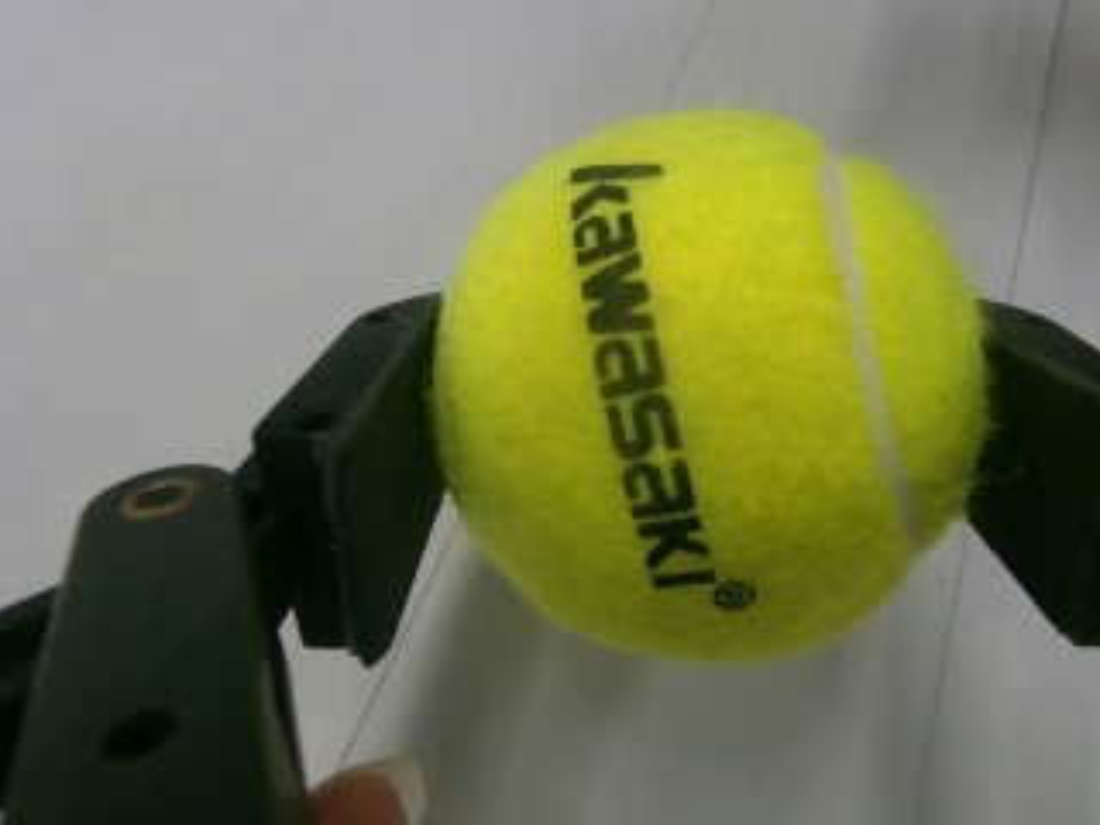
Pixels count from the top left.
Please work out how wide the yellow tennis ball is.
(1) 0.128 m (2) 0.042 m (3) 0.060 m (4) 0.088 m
3

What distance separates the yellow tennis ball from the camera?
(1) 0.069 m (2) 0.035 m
1

